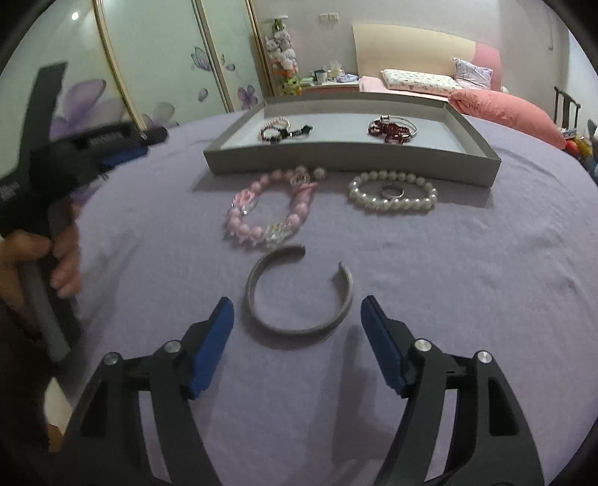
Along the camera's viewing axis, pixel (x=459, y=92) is 87.2 cm out.
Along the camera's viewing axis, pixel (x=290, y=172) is 21.6 cm out.
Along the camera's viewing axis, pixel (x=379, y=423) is 8.5 cm out.
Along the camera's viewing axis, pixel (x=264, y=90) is 181.1 cm out.
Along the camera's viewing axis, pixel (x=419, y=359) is 6.5 cm out.
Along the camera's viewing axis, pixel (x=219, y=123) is 41.1 cm out.
